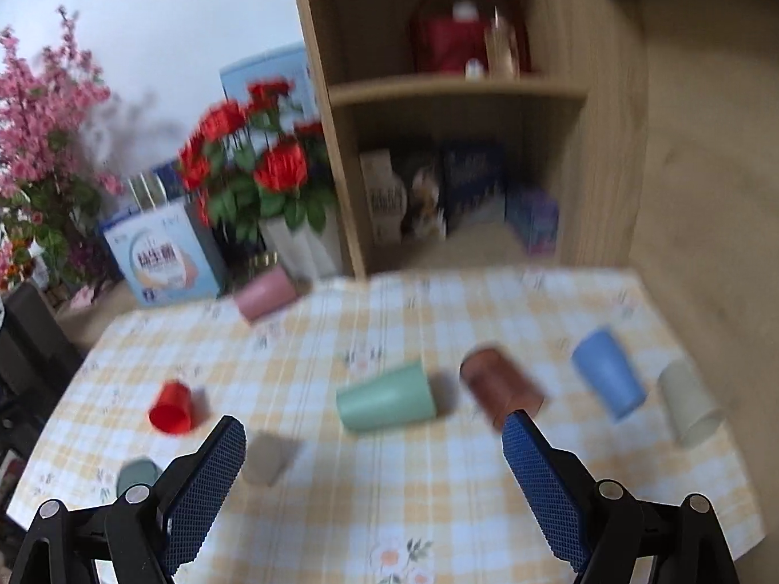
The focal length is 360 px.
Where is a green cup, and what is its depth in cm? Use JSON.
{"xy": [397, 397], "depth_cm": 37.9}
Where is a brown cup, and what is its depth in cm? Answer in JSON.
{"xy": [492, 376], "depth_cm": 37.6}
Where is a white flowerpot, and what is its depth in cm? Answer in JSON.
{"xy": [311, 255], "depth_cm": 62.9}
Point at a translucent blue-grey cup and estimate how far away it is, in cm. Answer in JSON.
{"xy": [600, 358], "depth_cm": 36.5}
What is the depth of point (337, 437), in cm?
41.6
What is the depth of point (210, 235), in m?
0.752
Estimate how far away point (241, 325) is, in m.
0.628
